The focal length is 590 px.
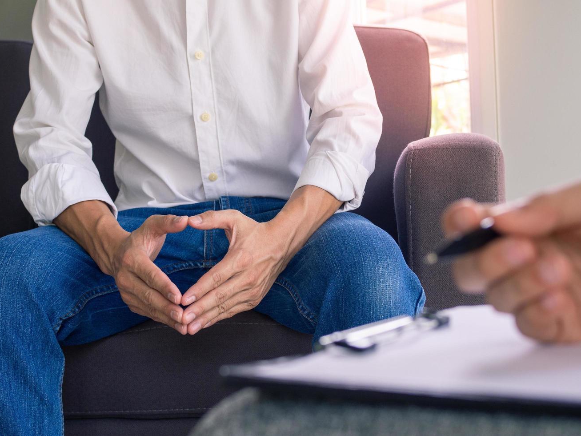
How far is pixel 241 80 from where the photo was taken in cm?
109

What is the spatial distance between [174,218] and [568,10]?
1.79 meters

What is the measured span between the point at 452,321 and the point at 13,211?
53.8 inches

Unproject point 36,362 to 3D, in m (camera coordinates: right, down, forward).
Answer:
(-0.34, 0.19, 0.79)

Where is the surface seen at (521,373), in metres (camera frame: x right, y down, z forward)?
(0.09, 0.06, 0.23)

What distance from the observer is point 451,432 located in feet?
0.68

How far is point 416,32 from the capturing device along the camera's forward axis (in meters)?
1.51

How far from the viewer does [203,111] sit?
1.08 metres

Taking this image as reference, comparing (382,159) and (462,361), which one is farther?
(382,159)

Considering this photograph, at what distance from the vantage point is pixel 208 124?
3.55 ft

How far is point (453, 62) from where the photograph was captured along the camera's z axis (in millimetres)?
2449

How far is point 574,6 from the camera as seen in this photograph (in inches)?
78.4

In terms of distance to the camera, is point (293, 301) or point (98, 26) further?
point (98, 26)

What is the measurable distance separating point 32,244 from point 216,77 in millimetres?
442

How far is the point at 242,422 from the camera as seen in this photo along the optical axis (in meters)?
0.22

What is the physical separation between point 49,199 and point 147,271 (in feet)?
0.97

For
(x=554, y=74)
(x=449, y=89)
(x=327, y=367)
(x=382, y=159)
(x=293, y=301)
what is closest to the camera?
(x=327, y=367)

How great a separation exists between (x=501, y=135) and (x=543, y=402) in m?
2.23

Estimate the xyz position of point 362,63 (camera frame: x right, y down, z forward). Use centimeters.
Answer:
(13, -28, 107)

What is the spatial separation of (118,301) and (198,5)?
0.55 metres

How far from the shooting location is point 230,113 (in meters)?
1.09

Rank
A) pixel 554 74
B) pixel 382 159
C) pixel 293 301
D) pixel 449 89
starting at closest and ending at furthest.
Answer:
1. pixel 293 301
2. pixel 382 159
3. pixel 554 74
4. pixel 449 89

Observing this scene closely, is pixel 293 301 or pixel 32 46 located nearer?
pixel 293 301
